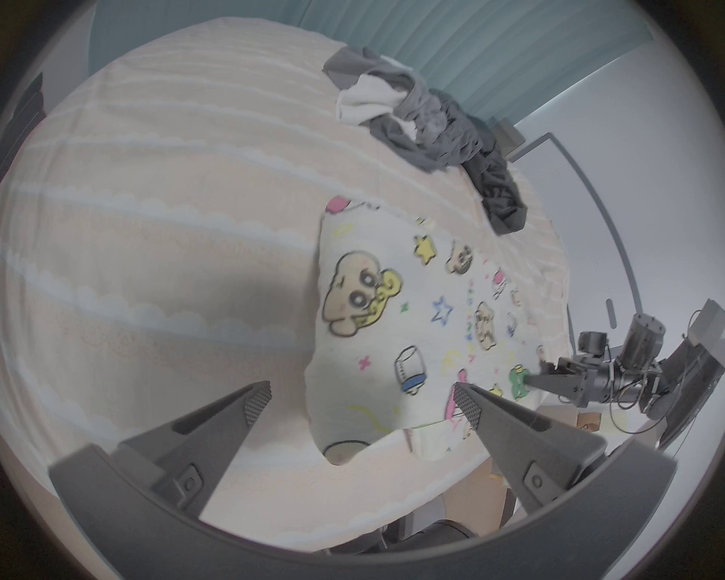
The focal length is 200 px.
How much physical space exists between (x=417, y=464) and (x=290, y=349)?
16.1 cm

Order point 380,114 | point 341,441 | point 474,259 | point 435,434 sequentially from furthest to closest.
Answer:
point 380,114
point 474,259
point 435,434
point 341,441

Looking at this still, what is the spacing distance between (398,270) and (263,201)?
4.90 inches

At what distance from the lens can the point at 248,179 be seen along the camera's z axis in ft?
0.464

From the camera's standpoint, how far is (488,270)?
199mm

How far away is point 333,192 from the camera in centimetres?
18.5

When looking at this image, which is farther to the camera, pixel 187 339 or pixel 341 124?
pixel 341 124

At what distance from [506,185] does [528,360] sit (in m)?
0.399

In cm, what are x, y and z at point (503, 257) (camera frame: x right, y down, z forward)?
(31.1, -7.3, 37.0)

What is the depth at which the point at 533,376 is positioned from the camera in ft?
0.571

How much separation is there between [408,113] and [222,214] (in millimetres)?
327

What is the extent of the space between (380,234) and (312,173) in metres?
0.119

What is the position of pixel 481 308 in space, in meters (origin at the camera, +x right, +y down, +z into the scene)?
(0.124, 0.019, 0.184)

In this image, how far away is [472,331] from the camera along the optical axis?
168 millimetres

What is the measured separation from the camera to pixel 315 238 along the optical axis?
160 mm

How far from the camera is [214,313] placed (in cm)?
10.6

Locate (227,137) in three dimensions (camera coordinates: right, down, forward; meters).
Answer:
(-0.134, -0.153, 0.139)

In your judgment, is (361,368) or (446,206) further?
(446,206)

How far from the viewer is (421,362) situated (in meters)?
0.121

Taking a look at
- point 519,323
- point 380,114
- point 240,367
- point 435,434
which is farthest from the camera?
point 380,114

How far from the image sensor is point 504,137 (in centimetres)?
109.0

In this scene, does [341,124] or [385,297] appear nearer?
[385,297]

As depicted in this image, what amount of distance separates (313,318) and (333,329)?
4.9 cm
